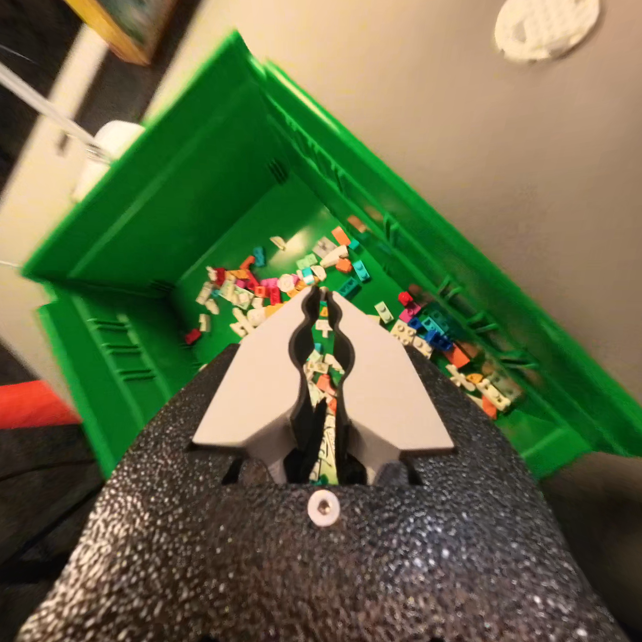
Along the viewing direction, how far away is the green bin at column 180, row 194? 202 mm.
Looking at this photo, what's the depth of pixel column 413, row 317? 206 mm.
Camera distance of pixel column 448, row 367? 193 mm.
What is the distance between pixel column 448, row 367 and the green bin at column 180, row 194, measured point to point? 235 mm.
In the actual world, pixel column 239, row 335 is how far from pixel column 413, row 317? 152 mm.
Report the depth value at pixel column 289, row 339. 98 mm.
